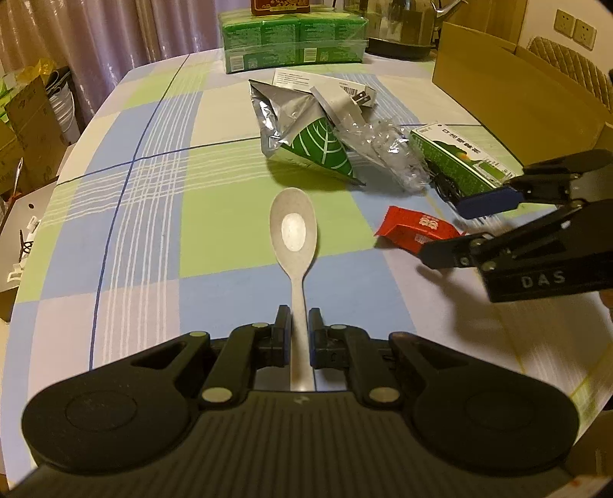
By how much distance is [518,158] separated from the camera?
29.3cm

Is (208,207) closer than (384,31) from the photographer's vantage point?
Yes

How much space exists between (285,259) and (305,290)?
0.027m

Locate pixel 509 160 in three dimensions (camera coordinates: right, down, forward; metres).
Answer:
(0.275, -0.111, 0.294)

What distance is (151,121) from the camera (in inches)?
13.32

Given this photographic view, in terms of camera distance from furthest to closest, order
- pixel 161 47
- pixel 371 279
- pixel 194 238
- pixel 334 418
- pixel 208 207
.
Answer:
pixel 161 47 → pixel 208 207 → pixel 194 238 → pixel 371 279 → pixel 334 418

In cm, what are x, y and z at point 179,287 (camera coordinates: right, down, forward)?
(-8.6, 3.0, 18.8)

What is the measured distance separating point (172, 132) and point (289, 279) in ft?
0.848

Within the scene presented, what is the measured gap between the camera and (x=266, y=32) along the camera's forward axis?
38.4 cm

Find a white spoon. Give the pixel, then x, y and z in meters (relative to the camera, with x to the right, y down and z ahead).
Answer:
[293,234], at (-0.006, -0.007, 0.207)

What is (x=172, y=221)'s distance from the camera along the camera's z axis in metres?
0.225

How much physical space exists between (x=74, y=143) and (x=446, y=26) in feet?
5.200

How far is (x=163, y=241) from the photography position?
8.36 inches

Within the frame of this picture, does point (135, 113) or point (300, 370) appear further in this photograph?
point (135, 113)

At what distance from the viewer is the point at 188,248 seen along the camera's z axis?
208 millimetres

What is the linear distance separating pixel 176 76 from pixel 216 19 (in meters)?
1.013

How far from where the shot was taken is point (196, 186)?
25.2 cm

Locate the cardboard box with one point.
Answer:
[517,92]

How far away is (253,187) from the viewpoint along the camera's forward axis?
24.9 centimetres
